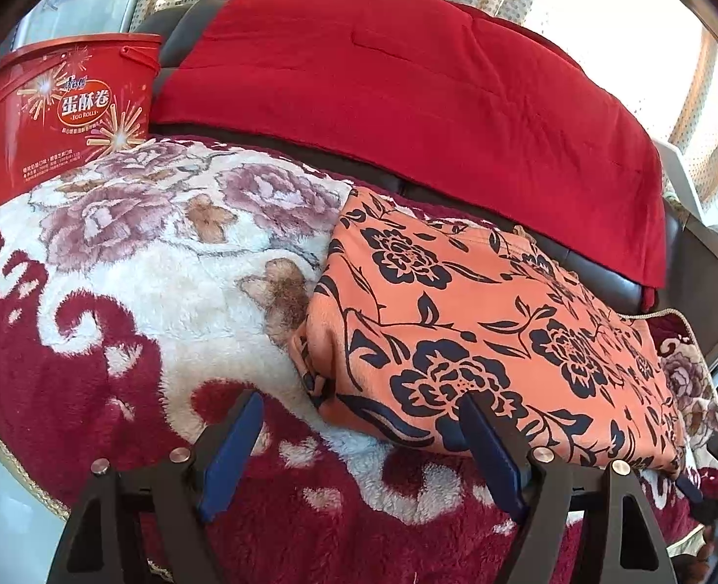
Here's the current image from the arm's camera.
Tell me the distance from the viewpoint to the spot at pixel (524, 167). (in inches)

17.7 inches

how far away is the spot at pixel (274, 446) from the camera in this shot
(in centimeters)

12.6 centimeters

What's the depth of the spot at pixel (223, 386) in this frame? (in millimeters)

133 millimeters

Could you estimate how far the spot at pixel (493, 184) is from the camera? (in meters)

0.455 meters

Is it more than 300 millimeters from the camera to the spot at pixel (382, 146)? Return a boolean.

True

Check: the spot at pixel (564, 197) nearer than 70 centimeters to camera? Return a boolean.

True

